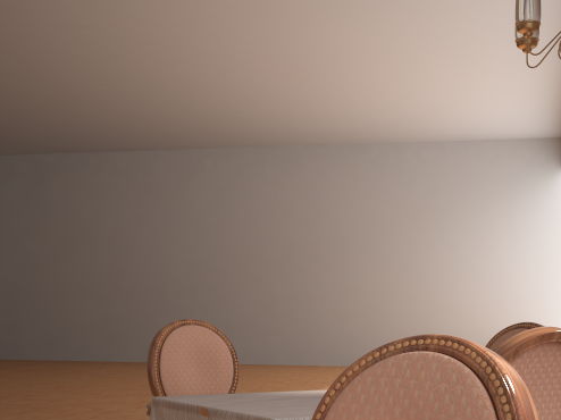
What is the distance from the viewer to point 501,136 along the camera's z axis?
17.5 m

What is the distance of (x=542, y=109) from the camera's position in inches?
597

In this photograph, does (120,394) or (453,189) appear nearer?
(120,394)

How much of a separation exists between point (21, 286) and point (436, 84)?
978 cm

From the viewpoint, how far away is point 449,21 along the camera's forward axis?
10.7m

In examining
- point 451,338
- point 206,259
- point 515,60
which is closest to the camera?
point 451,338

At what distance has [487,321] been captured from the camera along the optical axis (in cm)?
1746

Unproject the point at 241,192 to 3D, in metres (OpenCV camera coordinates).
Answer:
(-0.72, -0.32, 18.70)

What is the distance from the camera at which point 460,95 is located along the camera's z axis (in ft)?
46.8

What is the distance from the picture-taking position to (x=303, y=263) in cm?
1830

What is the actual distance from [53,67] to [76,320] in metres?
7.57

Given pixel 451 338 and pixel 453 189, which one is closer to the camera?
pixel 451 338

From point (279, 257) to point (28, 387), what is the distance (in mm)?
6942

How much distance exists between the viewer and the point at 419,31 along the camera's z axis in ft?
36.4

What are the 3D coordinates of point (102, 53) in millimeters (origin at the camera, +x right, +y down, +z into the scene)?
(-2100, -1832, 12097)

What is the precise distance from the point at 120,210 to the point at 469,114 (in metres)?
7.10

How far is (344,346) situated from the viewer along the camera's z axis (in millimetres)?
17984

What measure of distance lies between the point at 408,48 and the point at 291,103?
3376 millimetres

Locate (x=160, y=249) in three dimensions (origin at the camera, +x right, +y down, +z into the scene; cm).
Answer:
(-226, 74, 1895)

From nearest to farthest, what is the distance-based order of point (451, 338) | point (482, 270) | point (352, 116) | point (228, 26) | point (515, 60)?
point (451, 338)
point (228, 26)
point (515, 60)
point (352, 116)
point (482, 270)

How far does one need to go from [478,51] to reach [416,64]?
2.87ft

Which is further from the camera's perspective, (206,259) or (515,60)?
(206,259)

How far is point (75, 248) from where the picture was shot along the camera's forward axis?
1934cm
